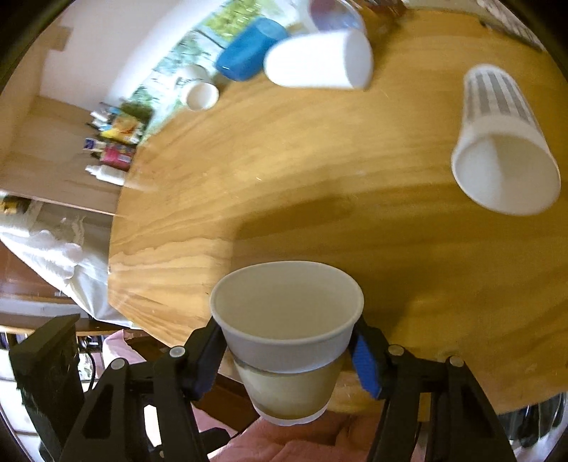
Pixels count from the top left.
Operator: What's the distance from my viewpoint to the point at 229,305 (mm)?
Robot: 93 millimetres
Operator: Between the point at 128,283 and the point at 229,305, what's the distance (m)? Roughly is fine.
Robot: 0.40 metres
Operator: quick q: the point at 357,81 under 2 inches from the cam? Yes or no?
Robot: no
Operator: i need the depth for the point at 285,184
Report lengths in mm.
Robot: 181 millimetres
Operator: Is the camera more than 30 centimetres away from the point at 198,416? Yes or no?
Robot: yes
